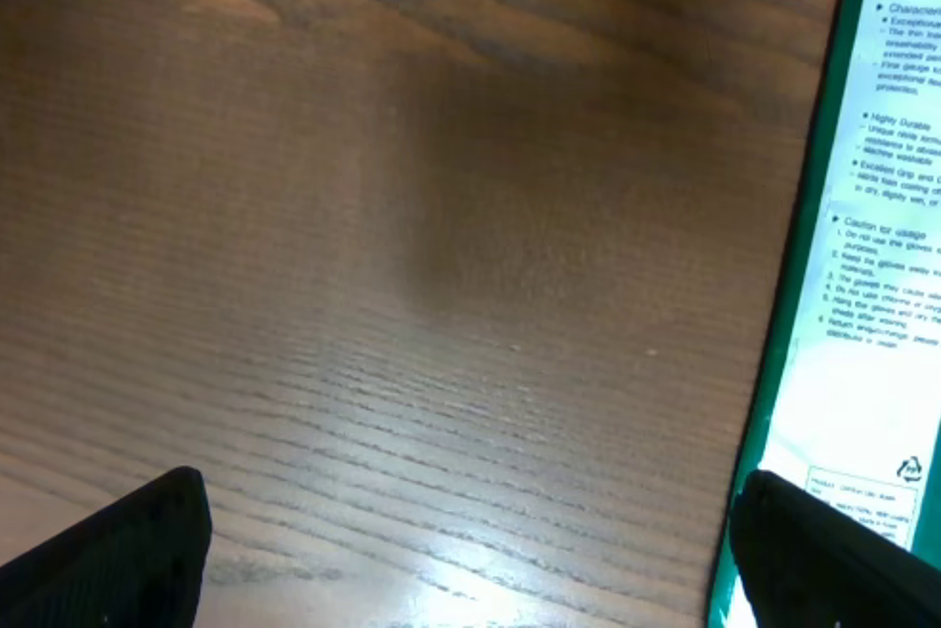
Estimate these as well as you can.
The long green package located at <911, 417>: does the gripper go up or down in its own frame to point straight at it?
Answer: Down.
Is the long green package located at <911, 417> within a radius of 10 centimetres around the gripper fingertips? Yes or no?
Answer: No.
